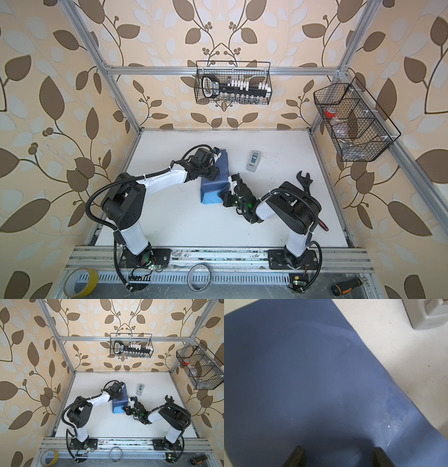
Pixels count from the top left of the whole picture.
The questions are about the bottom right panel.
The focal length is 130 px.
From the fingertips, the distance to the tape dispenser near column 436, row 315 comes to 8 in.
